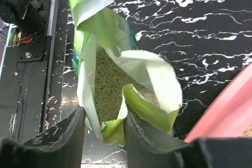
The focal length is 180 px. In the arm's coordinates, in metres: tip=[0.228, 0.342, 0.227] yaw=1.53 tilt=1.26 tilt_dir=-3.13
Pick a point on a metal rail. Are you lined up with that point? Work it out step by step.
Metal rail: pixel (31, 107)
Spot straight below the gripper: (124, 136)
Error right in the picture ≈ -0.204 m
Error up in the picture ≈ 0.069 m
Picture right, in the arm's axes = (cos(yaw), sin(yaw)) = (cos(1.53), sin(1.53)) = (0.041, 0.999)
Picture up, in the arm's axes = (-sin(yaw), cos(yaw)) = (-0.999, 0.041)
Move = error right × picture right + error up × picture up = -0.204 × (0.041, 0.999) + 0.069 × (-0.999, 0.041) = (-0.077, -0.201) m
New position = tip + move = (0.228, 0.342) + (-0.077, -0.201) = (0.151, 0.141) m
Length of the move = √((-0.077)² + (-0.201)²) = 0.215 m
Lined up (within 0.02 m)? 0.215 ≥ 0.02, so no
